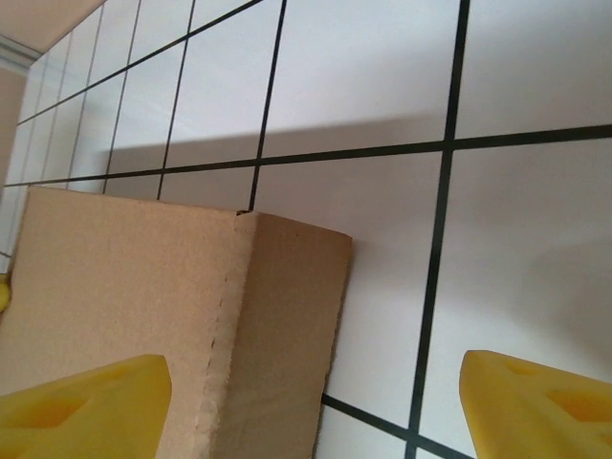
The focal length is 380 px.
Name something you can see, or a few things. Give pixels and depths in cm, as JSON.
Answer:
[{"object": "box", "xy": [124, 287], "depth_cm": 16.4}]

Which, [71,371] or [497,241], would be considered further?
[71,371]

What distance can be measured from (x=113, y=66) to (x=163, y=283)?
0.31 metres

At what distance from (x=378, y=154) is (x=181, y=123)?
0.16 m

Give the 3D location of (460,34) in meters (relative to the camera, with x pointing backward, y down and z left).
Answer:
(-0.135, -0.072, -0.056)

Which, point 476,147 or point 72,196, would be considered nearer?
point 476,147

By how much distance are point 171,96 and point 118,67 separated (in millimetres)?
124

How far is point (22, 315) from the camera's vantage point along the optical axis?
257 mm

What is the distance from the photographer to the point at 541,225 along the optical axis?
4.32 inches

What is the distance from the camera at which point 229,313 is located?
114 mm

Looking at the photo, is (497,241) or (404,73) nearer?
(497,241)

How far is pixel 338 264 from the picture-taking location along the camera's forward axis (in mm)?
146

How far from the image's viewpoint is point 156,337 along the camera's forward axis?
0.14m

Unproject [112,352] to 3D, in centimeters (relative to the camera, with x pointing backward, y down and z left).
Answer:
(-16.3, 5.2, 8.4)

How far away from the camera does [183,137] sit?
0.25m

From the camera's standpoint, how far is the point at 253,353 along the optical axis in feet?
0.38

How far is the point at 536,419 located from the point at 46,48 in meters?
0.80

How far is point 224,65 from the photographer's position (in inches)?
9.18
